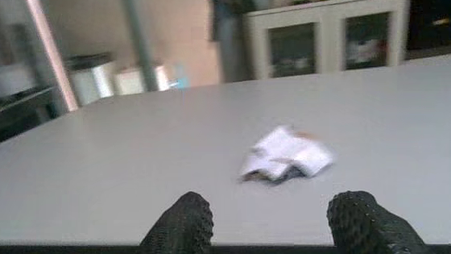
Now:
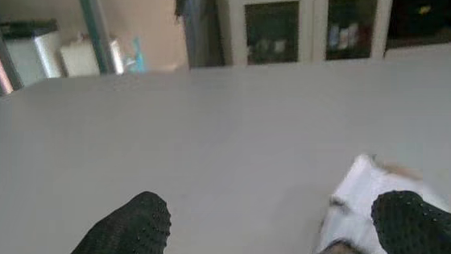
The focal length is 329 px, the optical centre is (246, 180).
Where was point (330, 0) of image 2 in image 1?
[346, 20]
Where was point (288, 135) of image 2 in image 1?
[260, 124]
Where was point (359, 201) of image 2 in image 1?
[270, 150]
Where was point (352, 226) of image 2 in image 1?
[263, 163]
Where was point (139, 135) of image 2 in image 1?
[160, 128]
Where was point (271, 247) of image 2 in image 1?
[219, 178]
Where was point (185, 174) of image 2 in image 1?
[183, 147]
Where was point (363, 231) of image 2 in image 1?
[267, 165]
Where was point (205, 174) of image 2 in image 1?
[195, 147]
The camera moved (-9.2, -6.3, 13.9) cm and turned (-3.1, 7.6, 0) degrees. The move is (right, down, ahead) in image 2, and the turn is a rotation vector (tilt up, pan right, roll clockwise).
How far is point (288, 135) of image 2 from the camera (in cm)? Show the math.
Same point in image 1: (260, 124)
Lens distortion: small
Corrected for the turn = (260, 124) rotated by (3.1, -7.6, 0) degrees = (216, 105)
Disparity in x = 216 - 288 = -72 px
Pixels from centre = 216 - 246 = -30 px
Depth = (focal length · move right - pixels from centre · move ahead) / disparity = (329 · (-9.2) - (-30) · 13.9) / (-72) = (-3026.8 - (-417)) / (-72) = -2609.8 / (-72) = 36.2 cm
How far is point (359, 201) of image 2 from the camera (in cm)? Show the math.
Same point in image 1: (270, 150)
Lens distortion: small
Corrected for the turn = (270, 150) rotated by (3.1, -7.6, 0) degrees = (226, 132)
Disparity in x = 226 - 359 = -133 px
Pixels from centre = 226 - 246 = -20 px
Depth = (focal length · move right - pixels from centre · move ahead) / disparity = (329 · (-9.2) - (-20) · 13.9) / (-133) = (-3026.8 - (-278)) / (-133) = -2748.8 / (-133) = 20.7 cm
